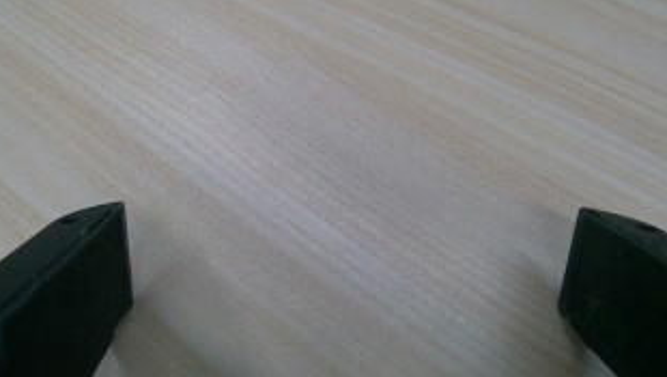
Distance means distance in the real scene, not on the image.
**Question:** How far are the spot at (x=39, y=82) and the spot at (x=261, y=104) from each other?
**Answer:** 6.0 centimeters.

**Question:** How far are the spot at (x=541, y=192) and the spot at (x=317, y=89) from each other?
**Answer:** 6.1 centimeters.

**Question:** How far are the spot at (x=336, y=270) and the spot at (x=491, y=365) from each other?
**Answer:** 3.6 centimeters.

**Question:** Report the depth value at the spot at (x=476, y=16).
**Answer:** 14.0 centimeters.

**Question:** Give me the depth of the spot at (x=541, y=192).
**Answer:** 11.4 centimeters.

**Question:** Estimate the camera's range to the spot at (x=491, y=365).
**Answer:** 9.6 centimeters.

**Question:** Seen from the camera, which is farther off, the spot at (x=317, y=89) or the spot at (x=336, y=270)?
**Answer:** The spot at (x=317, y=89).

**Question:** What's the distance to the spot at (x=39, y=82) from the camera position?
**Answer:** 11.9 centimeters.

